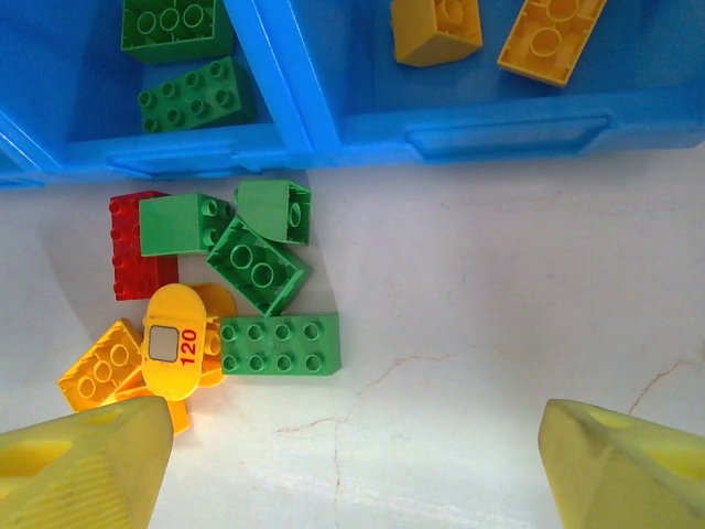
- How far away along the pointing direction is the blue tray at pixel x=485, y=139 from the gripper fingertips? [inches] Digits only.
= 4.4
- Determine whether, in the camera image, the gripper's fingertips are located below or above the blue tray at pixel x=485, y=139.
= below
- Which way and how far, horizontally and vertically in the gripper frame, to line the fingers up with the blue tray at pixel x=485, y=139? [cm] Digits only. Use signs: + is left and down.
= (-5.3, -3.9)
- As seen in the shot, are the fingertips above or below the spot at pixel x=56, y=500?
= above
